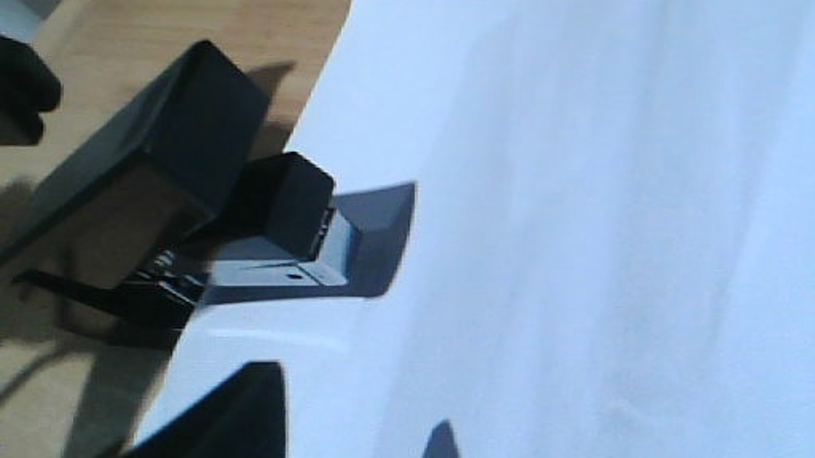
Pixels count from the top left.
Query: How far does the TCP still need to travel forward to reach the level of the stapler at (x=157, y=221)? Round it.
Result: 6 cm.
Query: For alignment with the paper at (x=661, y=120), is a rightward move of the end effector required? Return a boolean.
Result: True
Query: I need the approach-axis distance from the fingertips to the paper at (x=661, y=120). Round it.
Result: 6 cm.
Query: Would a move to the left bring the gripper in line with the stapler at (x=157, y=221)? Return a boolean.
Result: True
